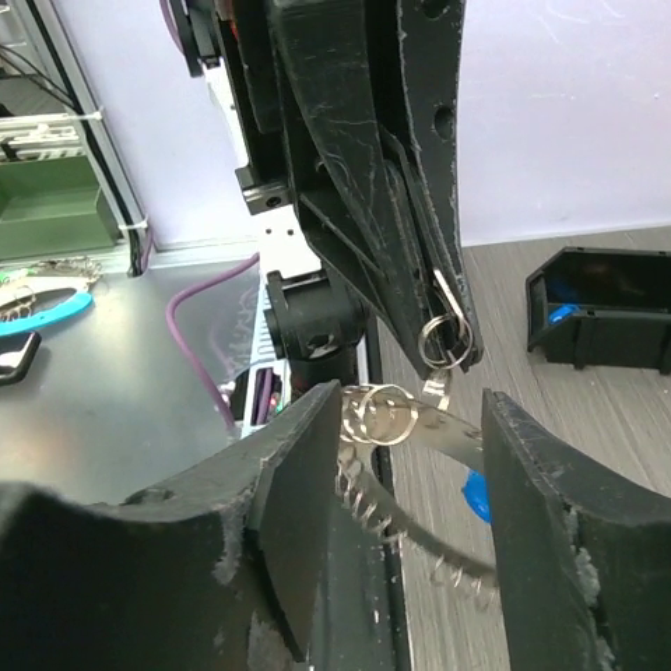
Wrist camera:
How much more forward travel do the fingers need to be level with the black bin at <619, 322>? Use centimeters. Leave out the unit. 26.9
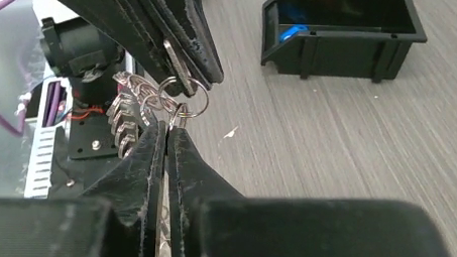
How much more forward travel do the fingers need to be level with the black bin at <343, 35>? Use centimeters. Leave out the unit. 25.3
